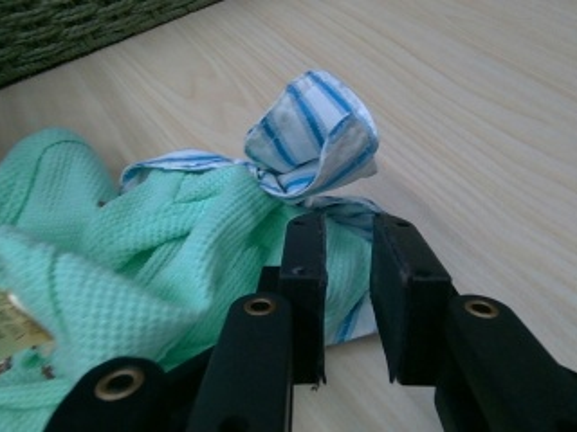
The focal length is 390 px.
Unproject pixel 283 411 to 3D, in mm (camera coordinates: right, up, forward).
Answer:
(-1, -24, 49)

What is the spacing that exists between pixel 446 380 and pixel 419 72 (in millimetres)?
213

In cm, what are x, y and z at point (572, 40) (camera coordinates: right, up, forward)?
(18.3, 11.3, 24.2)

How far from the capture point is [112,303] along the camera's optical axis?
9.5 cm

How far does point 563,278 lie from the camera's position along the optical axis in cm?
15.5

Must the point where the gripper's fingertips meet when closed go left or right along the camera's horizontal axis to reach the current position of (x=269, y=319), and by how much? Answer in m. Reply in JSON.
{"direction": "left", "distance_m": 0.018}

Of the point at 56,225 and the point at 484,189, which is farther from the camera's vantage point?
the point at 484,189

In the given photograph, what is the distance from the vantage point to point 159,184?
0.160 m

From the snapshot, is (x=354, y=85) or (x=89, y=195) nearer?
(x=89, y=195)

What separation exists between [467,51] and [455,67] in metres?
0.020

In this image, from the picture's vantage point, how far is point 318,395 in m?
0.142

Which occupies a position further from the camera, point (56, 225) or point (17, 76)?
point (17, 76)

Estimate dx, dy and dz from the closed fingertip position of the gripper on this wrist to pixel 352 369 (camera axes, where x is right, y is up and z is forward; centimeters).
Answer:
(1.0, -5.1, 3.4)

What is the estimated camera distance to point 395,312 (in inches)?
3.02

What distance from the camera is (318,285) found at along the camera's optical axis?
0.073 metres

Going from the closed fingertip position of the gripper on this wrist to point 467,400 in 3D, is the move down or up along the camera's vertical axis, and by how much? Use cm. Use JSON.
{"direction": "down", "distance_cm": 2.4}

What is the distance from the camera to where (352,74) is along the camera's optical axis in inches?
9.63

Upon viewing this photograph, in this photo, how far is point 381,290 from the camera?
0.089 m

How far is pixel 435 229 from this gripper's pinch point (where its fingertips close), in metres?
0.082

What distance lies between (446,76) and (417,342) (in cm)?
20.8

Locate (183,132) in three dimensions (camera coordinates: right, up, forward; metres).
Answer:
(-0.061, 0.049, 0.231)

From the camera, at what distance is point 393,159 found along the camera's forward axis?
201mm

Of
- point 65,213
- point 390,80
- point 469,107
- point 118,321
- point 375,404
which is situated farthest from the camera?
point 390,80

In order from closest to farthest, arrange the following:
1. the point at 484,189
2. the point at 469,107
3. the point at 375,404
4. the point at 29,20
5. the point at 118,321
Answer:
the point at 118,321 → the point at 375,404 → the point at 484,189 → the point at 469,107 → the point at 29,20

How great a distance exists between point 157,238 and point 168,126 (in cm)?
10.9

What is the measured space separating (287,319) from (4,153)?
24.8 centimetres

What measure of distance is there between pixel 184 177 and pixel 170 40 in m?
0.180
